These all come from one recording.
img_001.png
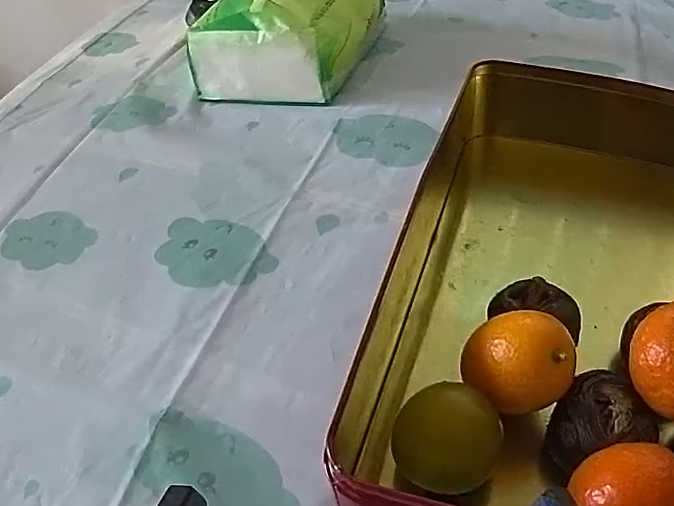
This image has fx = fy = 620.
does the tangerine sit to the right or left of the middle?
Right.
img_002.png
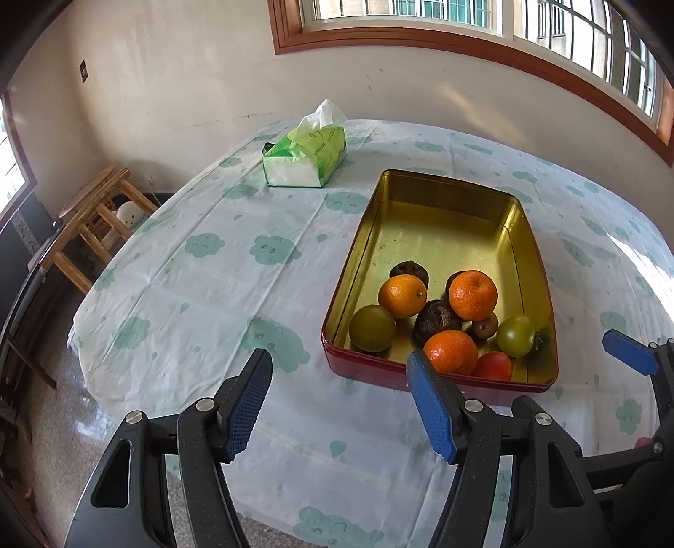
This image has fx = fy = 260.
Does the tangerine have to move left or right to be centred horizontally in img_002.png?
Left.
